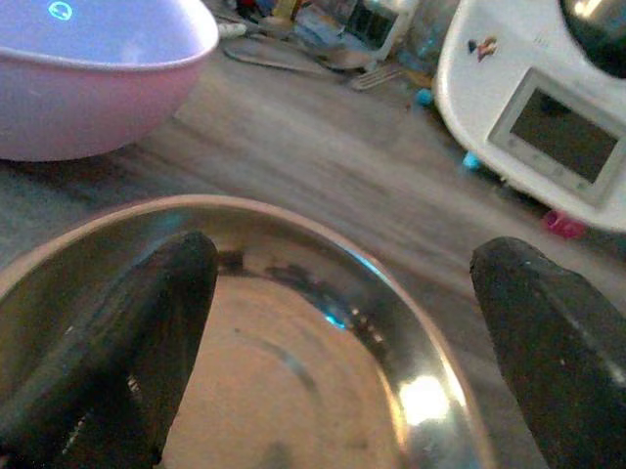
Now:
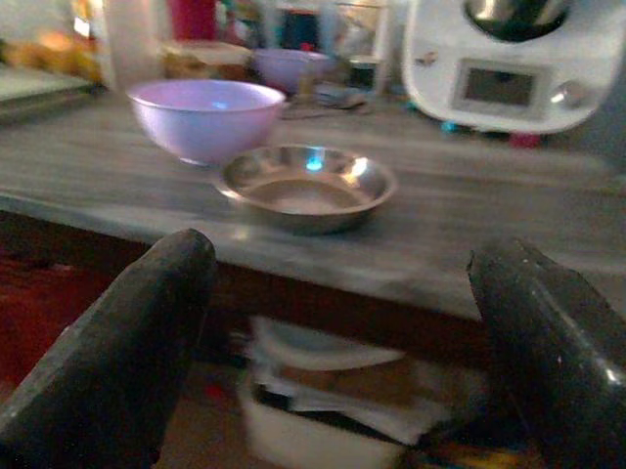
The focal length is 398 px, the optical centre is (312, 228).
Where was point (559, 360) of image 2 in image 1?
on the gripper
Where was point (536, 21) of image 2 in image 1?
out of view
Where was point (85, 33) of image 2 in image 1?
out of view
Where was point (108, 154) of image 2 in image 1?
out of view
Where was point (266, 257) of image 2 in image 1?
out of view
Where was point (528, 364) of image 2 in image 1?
on the gripper
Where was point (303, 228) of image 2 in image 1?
out of view
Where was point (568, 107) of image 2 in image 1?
out of view
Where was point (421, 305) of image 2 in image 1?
out of view
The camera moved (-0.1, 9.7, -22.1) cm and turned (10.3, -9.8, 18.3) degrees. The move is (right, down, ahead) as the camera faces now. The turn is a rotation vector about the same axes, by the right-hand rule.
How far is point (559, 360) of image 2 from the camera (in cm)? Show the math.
In image 1: it moves with the camera, so can't triangulate
Depth by eye ≈ 6.5 cm
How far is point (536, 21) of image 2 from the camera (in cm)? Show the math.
In image 1: out of view, so can't triangulate
Depth by eye ≈ 54.9 cm
